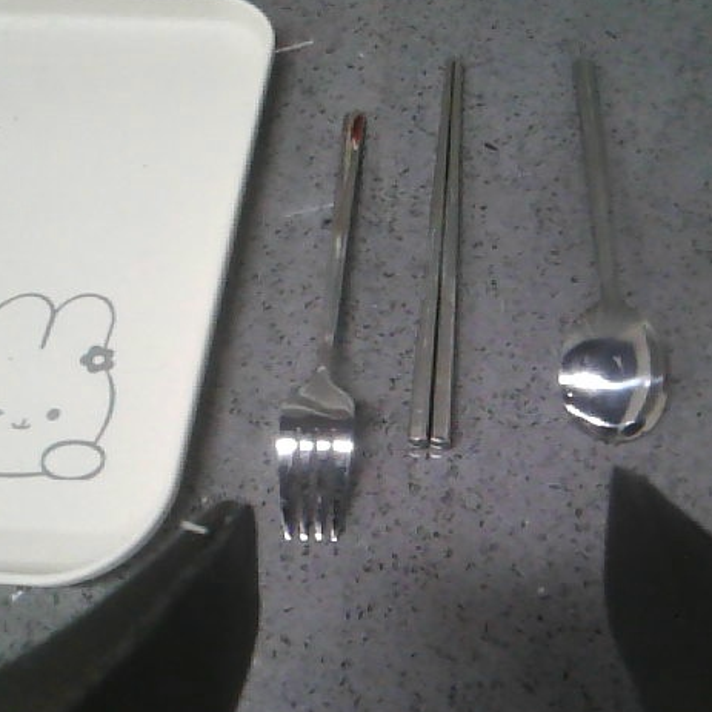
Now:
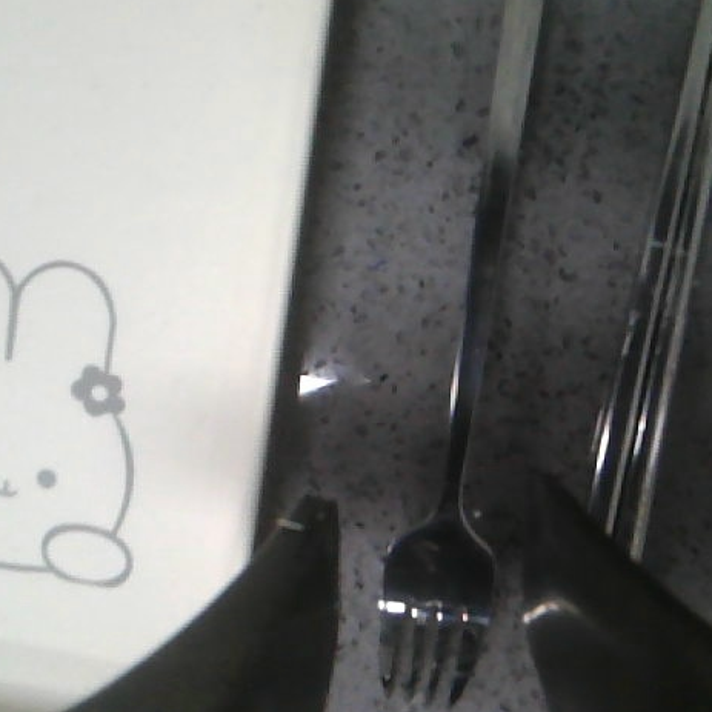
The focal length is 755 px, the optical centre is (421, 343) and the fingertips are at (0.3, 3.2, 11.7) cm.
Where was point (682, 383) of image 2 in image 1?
[462, 319]
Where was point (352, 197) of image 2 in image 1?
[262, 251]
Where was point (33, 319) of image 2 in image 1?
[62, 325]
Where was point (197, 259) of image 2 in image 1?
[168, 283]
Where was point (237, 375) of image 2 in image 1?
[188, 340]
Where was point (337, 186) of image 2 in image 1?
[253, 247]
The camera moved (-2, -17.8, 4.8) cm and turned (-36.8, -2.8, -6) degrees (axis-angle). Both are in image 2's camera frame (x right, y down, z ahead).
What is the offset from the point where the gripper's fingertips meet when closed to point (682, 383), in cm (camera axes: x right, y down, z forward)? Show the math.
Same point in image 1: (462, 319)
Lens distortion: small
Without the rotation = (462, 319) rotated by (36.8, 2.8, 6) degrees = (551, -252)
Disparity in y = -252 - 383 = -635 px
Pixels from centre = -252 - 343 = -595 px
Depth = (focal length * move down - pixels from centre * move ahead) / disparity = (755 * (-17.8) - (-595) * 4.8) / (-635) = (-13439 - (-2856)) / (-635) = -10583 / (-635) = 16.7 cm
Right of the camera = (x - centre x) * depth / focal length = (682 - 421) * 16.7 / 755 = 5.8 cm
Down from the camera = (y - centre y) * depth / focal length = (383 - 343) * 16.7 / 755 = 0.9 cm
Offset = (right, down, depth) - fingertips = (5.8, 0.9, 16.7) - (0.3, 3.2, 11.7) = (5.5, -2.3, 5.0) cm
Would the fingertips close on that exact spot? no
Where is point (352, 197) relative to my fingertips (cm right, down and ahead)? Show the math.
Same point in image 1: (262, 251)
Lens distortion: small
Without the rotation = (262, 251) rotated by (36.8, 2.8, 6) degrees = (295, -398)
Disparity in y = -398 - 197 = -595 px
Pixels from centre = -398 - 343 = -741 px
Depth = (focal length * move down - pixels from centre * move ahead) / disparity = (755 * (-17.8) - (-741) * 4.8) / (-595) = (-13439 - (-3556.8)) / (-595) = -9882.2 / (-595) = 16.6 cm
Right of the camera = (x - centre x) * depth / focal length = (352 - 421) * 16.6 / 755 = -1.5 cm
Down from the camera = (y - centre y) * depth / focal length = (197 - 343) * 16.6 / 755 = -3.2 cm
Offset = (right, down, depth) - fingertips = (-1.5, -3.2, 16.6) - (0.3, 3.2, 11.7) = (-1.8, -6.4, 4.9) cm
Would the fingertips close on that exact spot? no
